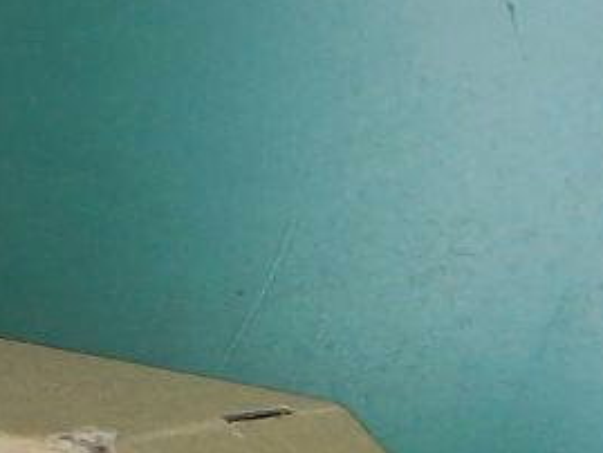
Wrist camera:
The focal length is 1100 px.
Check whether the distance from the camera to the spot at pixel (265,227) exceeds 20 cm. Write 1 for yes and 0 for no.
1

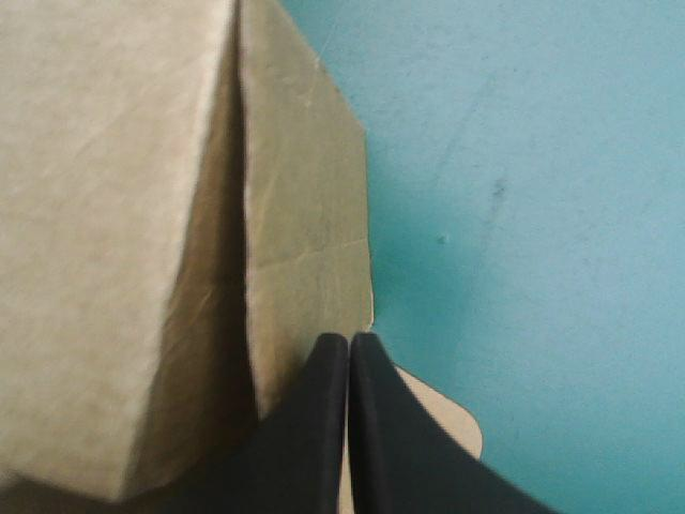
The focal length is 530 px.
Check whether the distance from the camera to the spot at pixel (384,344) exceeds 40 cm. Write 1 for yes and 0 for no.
0

